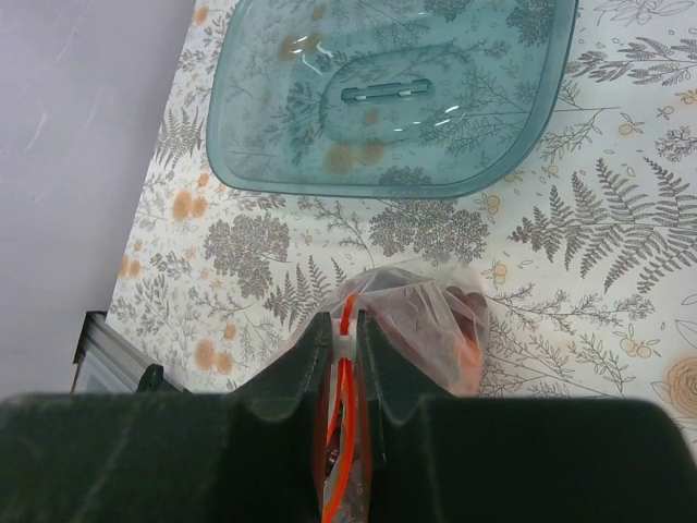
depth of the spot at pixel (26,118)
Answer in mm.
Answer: Estimated at 577 mm.
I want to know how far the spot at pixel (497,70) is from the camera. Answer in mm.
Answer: That's 380 mm.
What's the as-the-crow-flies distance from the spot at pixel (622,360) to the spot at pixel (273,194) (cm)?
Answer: Estimated: 39.0 cm.
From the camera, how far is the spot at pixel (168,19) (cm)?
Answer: Maybe 67.5 cm.
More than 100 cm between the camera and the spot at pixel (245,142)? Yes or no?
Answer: No.
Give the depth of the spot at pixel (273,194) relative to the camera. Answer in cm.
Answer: Looks like 51.8 cm.
